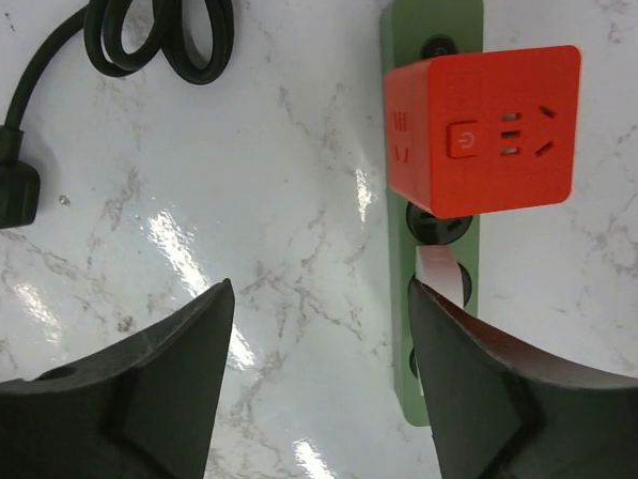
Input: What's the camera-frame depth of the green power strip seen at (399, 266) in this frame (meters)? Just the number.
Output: 0.240
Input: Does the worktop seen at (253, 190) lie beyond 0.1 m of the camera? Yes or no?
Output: Yes.
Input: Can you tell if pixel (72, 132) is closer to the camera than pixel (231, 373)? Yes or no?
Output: Yes.
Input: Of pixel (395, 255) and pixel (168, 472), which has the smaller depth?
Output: pixel (168, 472)
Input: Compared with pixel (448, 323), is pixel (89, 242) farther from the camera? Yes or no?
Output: Yes.
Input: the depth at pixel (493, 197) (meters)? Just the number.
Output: 0.159
